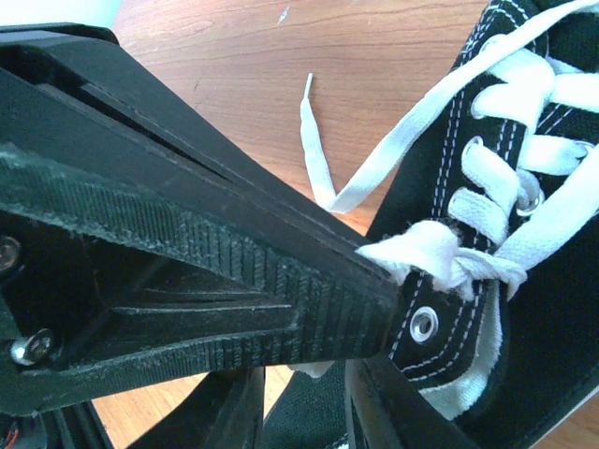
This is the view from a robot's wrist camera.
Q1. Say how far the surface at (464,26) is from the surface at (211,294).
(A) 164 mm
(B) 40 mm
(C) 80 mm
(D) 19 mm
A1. A

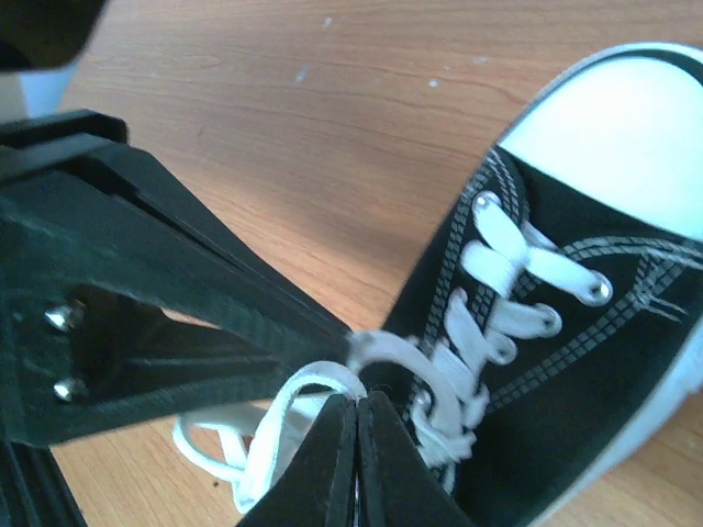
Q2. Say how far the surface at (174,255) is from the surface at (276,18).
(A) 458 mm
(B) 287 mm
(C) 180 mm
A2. B

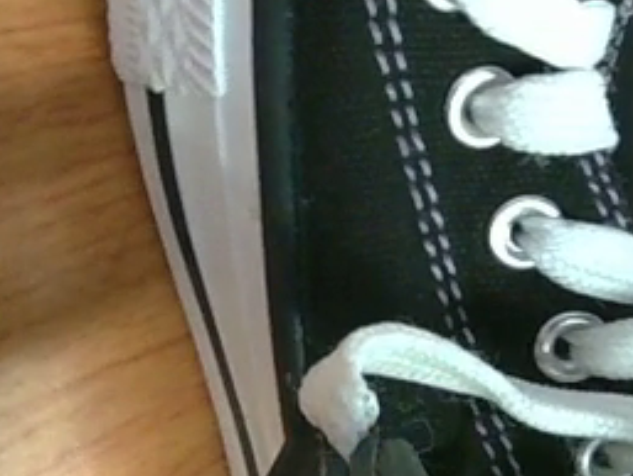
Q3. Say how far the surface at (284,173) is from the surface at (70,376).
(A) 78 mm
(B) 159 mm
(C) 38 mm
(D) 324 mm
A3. C

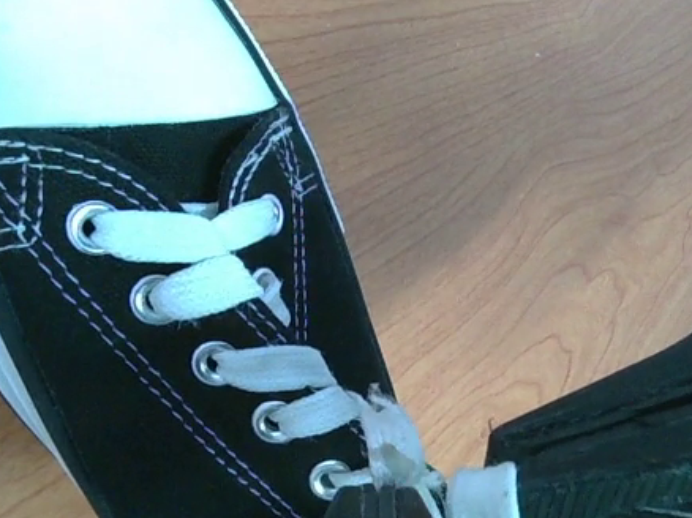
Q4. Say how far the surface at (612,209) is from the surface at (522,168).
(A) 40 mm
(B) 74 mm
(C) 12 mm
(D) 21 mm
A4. B

